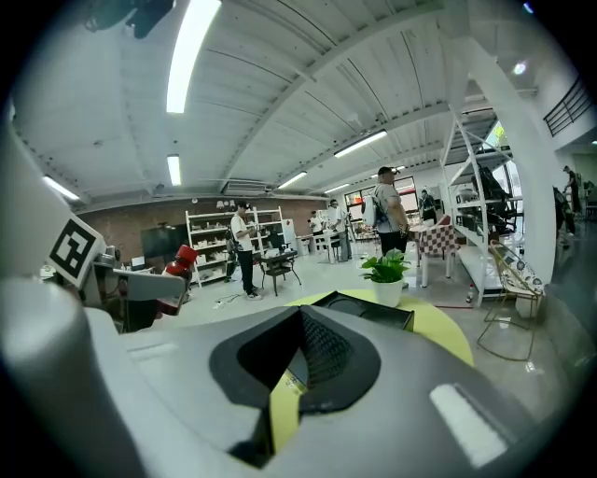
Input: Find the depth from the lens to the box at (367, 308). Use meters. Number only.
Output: 0.31
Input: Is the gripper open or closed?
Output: The gripper looks partly open, with a gap between its dark fingers.
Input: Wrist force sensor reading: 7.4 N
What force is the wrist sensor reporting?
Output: The wrist sensor is reporting 7.4 N.
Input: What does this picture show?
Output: A fisheye view from a gripper shows a bright indoor workspace with several people standing around, white shelving, and a potted green plant on a yellow round surface.
